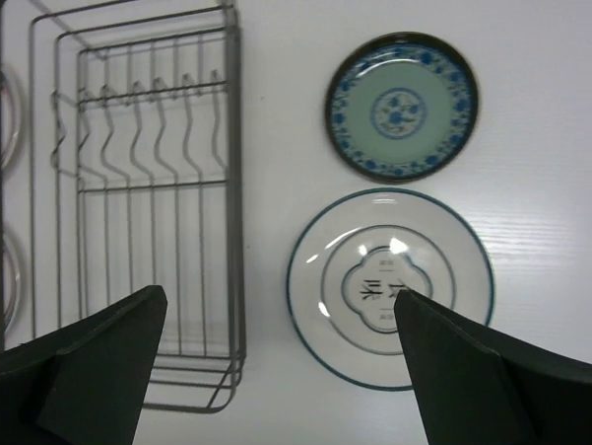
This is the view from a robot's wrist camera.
Q1. To get the dish rack at (133,153) centred in the shot as soon as possible, should the camera turn left or right?
A1. Left

Q2. Would the dish rack at (133,153) have to move rightward in the picture to reach its centre?
A2. Yes

